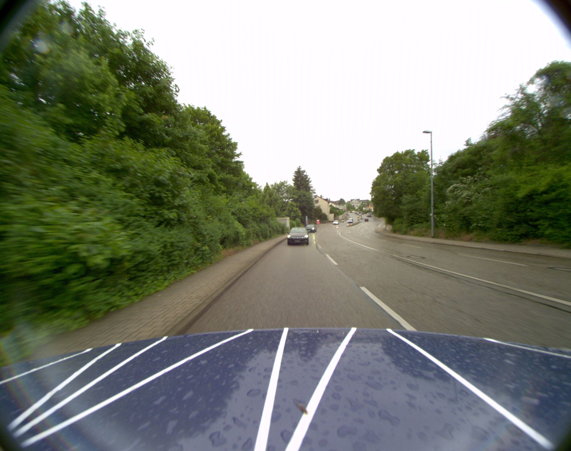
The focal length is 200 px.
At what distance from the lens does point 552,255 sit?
8.94 metres

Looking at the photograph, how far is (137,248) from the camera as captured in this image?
442cm

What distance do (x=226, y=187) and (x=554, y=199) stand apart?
78.7ft

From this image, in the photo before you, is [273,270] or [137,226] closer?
[137,226]

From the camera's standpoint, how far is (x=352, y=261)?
8.87 m

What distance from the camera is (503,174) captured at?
1458cm

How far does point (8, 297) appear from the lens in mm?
2497

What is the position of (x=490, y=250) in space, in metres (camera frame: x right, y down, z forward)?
(11.87, 1.32, 11.66)

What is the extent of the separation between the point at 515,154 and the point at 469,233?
6.18 meters

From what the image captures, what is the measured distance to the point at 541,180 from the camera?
10050 mm

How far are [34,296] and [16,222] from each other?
1099 mm

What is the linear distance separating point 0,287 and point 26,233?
32.5 inches

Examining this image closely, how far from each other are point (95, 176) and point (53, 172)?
2.73 feet

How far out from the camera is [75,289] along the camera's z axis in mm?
3235

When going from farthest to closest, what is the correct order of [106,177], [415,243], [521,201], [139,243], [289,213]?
[289,213] > [415,243] > [521,201] > [106,177] > [139,243]

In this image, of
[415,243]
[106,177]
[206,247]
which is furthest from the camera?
[415,243]

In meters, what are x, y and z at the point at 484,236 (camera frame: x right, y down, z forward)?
(14.21, 0.64, 14.43)

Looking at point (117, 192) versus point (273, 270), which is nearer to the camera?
point (117, 192)

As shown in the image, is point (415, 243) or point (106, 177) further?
point (415, 243)

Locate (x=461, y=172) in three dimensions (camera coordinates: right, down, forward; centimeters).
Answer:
(1712, -545, 1962)

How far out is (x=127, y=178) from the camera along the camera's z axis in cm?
529

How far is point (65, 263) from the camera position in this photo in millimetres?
3157

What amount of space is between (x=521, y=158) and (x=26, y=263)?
21153 mm
